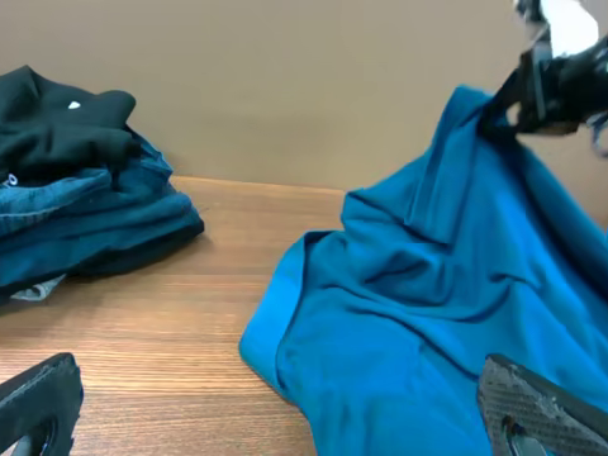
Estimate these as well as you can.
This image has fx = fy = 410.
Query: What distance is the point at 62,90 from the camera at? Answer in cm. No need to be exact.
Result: Approximately 41 centimeters.
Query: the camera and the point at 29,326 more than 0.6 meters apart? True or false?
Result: False.
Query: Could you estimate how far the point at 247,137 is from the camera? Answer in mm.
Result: Approximately 583 millimeters.
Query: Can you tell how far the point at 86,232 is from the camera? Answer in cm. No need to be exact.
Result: Approximately 33 centimeters.
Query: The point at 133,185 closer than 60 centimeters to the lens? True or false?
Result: True.
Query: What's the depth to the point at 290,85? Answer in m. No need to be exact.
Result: Approximately 0.55 meters.
